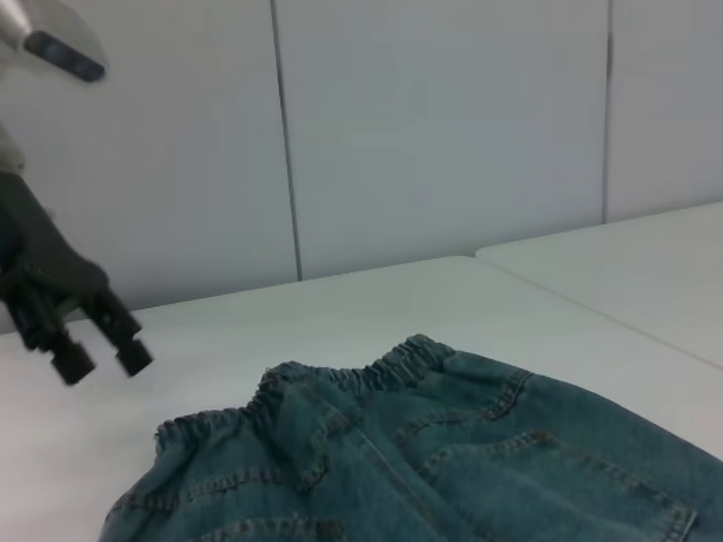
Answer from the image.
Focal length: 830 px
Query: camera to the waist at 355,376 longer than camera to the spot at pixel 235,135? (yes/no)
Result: no
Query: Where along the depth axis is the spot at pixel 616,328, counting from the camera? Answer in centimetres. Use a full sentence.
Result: The z-distance from the camera to the spot at pixel 616,328 is 69.1 centimetres.
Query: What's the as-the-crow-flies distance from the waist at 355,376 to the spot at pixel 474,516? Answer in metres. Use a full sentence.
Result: A string stretched from the waist at 355,376 to the spot at pixel 474,516 would measure 0.178 metres.
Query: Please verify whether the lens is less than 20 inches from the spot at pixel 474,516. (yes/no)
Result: yes
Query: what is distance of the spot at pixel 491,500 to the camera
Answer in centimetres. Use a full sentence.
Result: Looking through the camera, the spot at pixel 491,500 is about 43.6 centimetres away.
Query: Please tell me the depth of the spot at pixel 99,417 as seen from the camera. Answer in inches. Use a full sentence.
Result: From where the picture was taken, the spot at pixel 99,417 is about 23.5 inches away.
